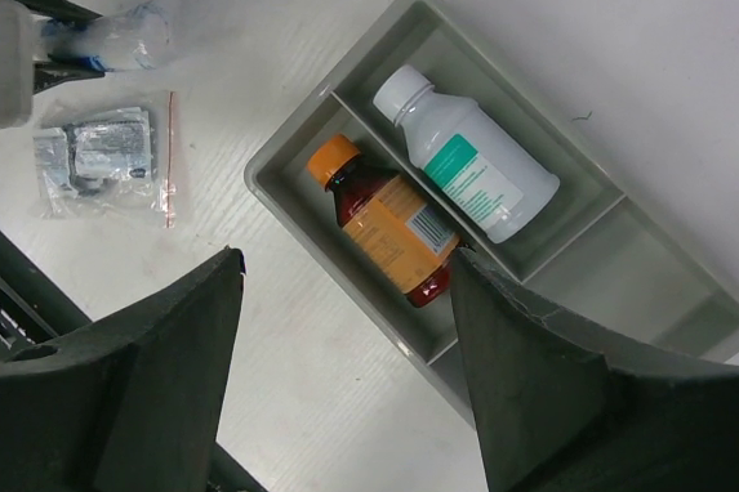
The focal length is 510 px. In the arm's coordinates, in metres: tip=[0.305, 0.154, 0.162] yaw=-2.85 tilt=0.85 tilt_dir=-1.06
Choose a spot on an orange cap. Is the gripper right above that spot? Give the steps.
Orange cap: pixel (339, 151)
Going straight down, the gripper lands at: (397, 222)
Error right in the picture ≈ -0.033 m
Error up in the picture ≈ 0.037 m
Picture right, in the arm's axes = (cos(yaw), sin(yaw)) = (cos(-2.85), sin(-2.85)) = (-0.958, -0.287)
Picture up, in the arm's axes = (-sin(yaw), cos(yaw)) = (0.287, -0.958)
Move = error right × picture right + error up × picture up = -0.033 × (-0.958, -0.287) + 0.037 × (0.287, -0.958) = (0.042, -0.026) m
Target = tip + move = (0.305, 0.154) + (0.042, -0.026) = (0.347, 0.128) m
Distance to move = √(0.042² + (-0.026)²) = 0.049 m
Lined up (within 0.02 m)? 0.049 ≥ 0.02, so no
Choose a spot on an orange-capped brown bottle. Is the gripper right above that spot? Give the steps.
Orange-capped brown bottle: pixel (382, 213)
Going straight down, the gripper lands at: (397, 222)
Error right in the picture ≈ -0.008 m
Error up in the picture ≈ 0.005 m
Picture right, in the arm's axes = (cos(yaw), sin(yaw)) = (cos(-2.85), sin(-2.85)) = (-0.958, -0.287)
Picture up, in the arm's axes = (-sin(yaw), cos(yaw)) = (0.287, -0.958)
Move = error right × picture right + error up × picture up = -0.008 × (-0.958, -0.287) + 0.005 × (0.287, -0.958) = (0.009, -0.002) m
Target = tip + move = (0.305, 0.154) + (0.009, -0.002) = (0.314, 0.152) m
Distance to move = √(0.009² + (-0.002)²) = 0.009 m
Lined up (within 0.02 m)? 0.009 < 0.02, so yes
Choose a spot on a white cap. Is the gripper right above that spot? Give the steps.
White cap: pixel (408, 83)
Going straight down, the gripper lands at: (397, 222)
Error right in the picture ≈ 0.004 m
Error up in the picture ≈ 0.071 m
Picture right, in the arm's axes = (cos(yaw), sin(yaw)) = (cos(-2.85), sin(-2.85)) = (-0.958, -0.287)
Picture up, in the arm's axes = (-sin(yaw), cos(yaw)) = (0.287, -0.958)
Move = error right × picture right + error up × picture up = 0.004 × (-0.958, -0.287) + 0.071 × (0.287, -0.958) = (0.017, -0.069) m
Target = tip + move = (0.305, 0.154) + (0.017, -0.069) = (0.322, 0.085) m
Distance to move = √(0.017² + (-0.069)²) = 0.071 m
Lined up (within 0.02 m)? 0.071 ≥ 0.02, so no
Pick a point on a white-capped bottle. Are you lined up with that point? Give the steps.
White-capped bottle: pixel (479, 166)
Going straight down, the gripper lands at: (397, 222)
Error right in the picture ≈ 0.039 m
Error up in the picture ≈ 0.028 m
Picture right, in the arm's axes = (cos(yaw), sin(yaw)) = (cos(-2.85), sin(-2.85)) = (-0.958, -0.287)
Picture up, in the arm's axes = (-sin(yaw), cos(yaw)) = (0.287, -0.958)
Move = error right × picture right + error up × picture up = 0.039 × (-0.958, -0.287) + 0.028 × (0.287, -0.958) = (-0.029, -0.038) m
Target = tip + move = (0.305, 0.154) + (-0.029, -0.038) = (0.276, 0.116) m
Distance to move = √((-0.029)² + (-0.038)²) = 0.048 m
Lined up (within 0.02 m)? 0.048 ≥ 0.02, so no
